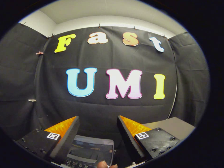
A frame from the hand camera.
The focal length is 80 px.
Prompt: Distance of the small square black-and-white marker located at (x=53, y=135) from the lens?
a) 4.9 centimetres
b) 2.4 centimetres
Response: a

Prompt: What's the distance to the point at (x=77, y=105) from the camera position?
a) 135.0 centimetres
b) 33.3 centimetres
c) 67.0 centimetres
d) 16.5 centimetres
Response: c

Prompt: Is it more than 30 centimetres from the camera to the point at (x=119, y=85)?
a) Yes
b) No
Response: a

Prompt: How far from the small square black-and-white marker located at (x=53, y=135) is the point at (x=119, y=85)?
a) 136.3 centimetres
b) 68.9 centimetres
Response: b

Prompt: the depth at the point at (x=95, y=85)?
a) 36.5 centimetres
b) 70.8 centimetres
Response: b

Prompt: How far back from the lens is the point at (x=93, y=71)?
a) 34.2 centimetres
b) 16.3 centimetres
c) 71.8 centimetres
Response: c

